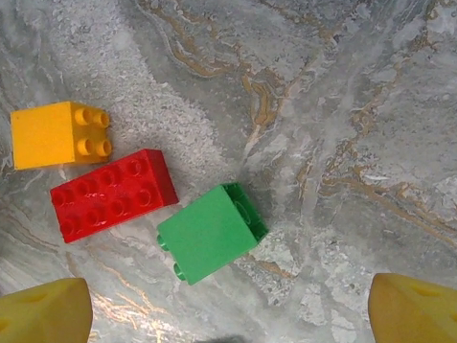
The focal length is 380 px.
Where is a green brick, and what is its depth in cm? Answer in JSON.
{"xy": [213, 231], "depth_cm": 16.9}
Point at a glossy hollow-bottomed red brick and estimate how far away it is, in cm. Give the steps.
Pixel: (125, 190)
Endpoints: (56, 214), (168, 173)
Span in the image = sqrt((168 - 56)^2 + (214 - 173)^2) = 119 px
Physical span: about 6.5 cm
Distance = focal length * physical span / span in the image = 380 * 6.5 / 119 = 20.8 cm
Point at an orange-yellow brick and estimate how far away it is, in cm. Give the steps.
Pixel: (57, 133)
Endpoints: (58, 104), (63, 163)
Span in the image = sqrt((63 - 58)^2 + (163 - 104)^2) = 59 px
Physical span: about 3.1 cm
Distance = focal length * physical span / span in the image = 380 * 3.1 / 59 = 20.0 cm
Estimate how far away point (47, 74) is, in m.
0.233
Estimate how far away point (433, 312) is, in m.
0.069
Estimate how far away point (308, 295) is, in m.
0.187
